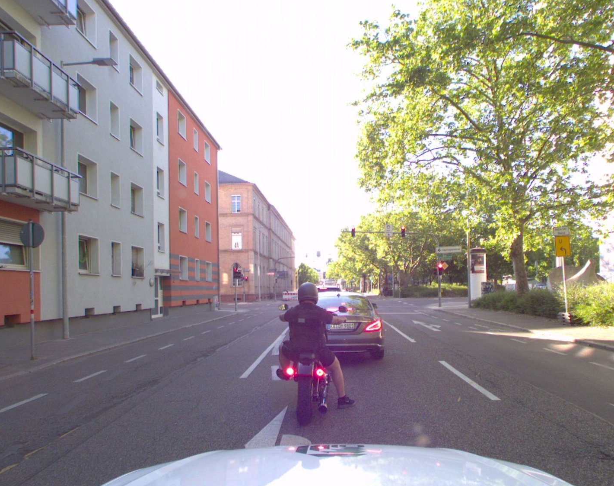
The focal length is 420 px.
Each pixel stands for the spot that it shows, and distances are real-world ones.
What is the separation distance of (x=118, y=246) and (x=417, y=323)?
41.3ft

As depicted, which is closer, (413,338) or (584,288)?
(413,338)

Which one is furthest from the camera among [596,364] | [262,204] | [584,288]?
[262,204]

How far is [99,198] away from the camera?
16.2m

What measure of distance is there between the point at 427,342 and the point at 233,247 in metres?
40.6

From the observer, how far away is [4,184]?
10.4 meters

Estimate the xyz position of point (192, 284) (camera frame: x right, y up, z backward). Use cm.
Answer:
(-700, -260, -2583)

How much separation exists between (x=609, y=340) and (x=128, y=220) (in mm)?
17692

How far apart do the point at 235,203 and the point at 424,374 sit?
49.7 meters

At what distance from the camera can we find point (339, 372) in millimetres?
5274

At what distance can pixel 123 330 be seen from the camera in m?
15.8

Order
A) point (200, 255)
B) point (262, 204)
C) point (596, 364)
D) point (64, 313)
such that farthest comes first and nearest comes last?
1. point (262, 204)
2. point (200, 255)
3. point (64, 313)
4. point (596, 364)

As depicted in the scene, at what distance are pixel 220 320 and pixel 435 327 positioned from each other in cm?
1148

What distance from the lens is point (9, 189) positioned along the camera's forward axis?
34.2 feet

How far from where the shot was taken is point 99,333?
1492cm

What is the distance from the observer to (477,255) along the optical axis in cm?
3138

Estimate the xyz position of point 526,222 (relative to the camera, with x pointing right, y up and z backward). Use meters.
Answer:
(11.71, 1.01, -22.01)

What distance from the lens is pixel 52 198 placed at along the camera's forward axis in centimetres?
1298

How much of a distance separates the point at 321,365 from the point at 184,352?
680cm

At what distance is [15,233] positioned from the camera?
12.2 metres

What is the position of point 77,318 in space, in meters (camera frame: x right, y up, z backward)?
(-7.85, -2.61, -14.54)

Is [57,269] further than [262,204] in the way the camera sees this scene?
No

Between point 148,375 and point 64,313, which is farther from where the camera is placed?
point 64,313
